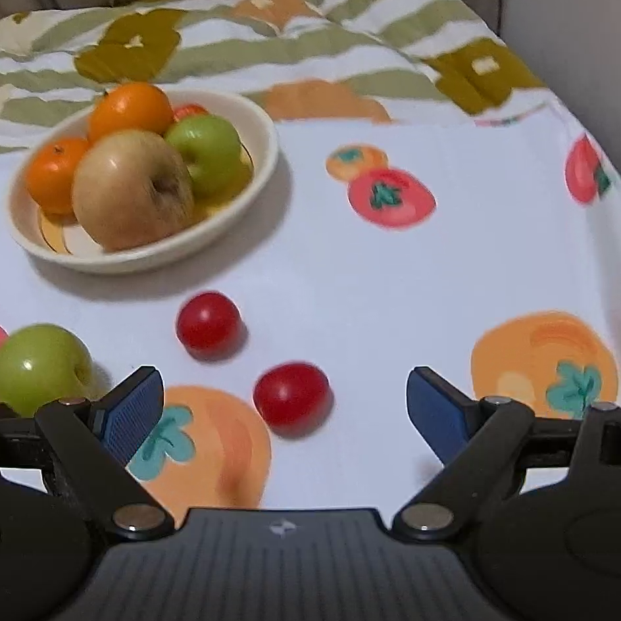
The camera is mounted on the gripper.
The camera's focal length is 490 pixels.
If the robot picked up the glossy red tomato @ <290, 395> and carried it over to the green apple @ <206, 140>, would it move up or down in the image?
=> up
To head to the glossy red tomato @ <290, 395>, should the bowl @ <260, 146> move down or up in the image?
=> down
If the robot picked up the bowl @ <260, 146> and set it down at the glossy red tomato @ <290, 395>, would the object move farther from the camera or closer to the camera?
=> closer
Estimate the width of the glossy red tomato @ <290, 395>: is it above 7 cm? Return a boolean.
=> false
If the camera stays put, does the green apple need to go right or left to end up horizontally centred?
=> right
